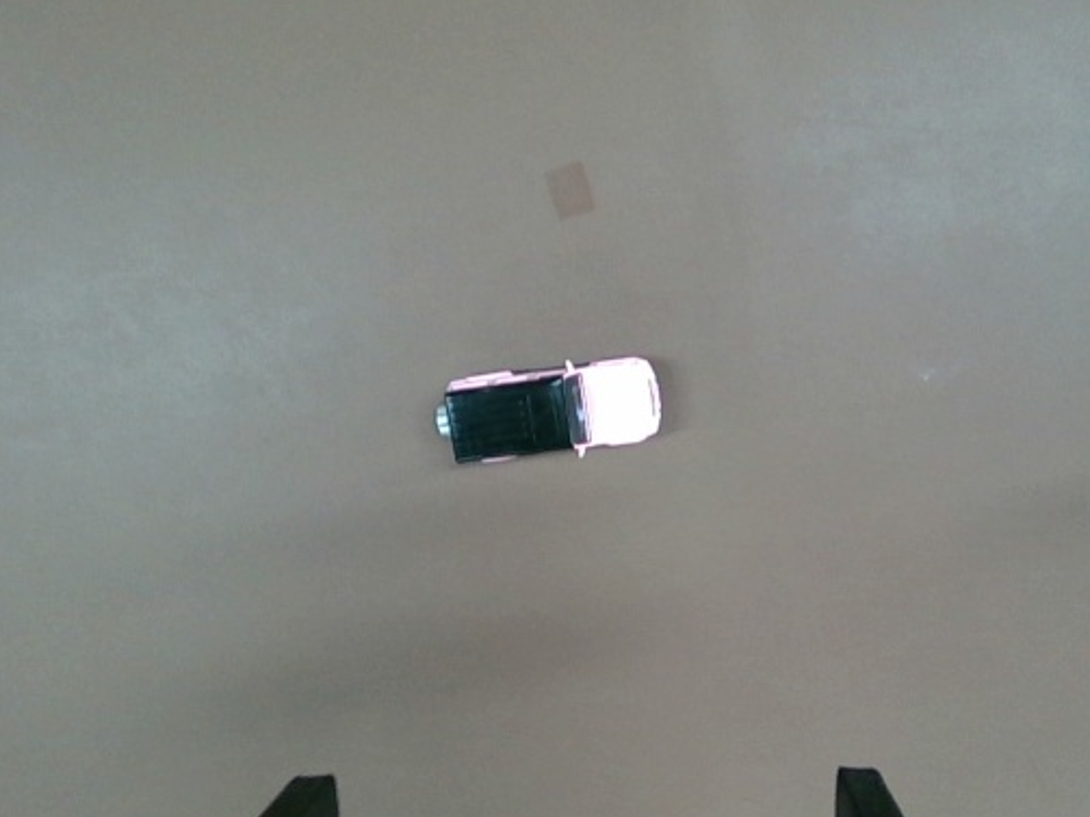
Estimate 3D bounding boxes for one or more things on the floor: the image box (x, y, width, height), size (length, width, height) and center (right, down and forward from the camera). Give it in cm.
- pink toy car: [436, 358, 225, 106]; [13.0, 5.2, 3.3]; [0.5, 0.0, 51.7] cm

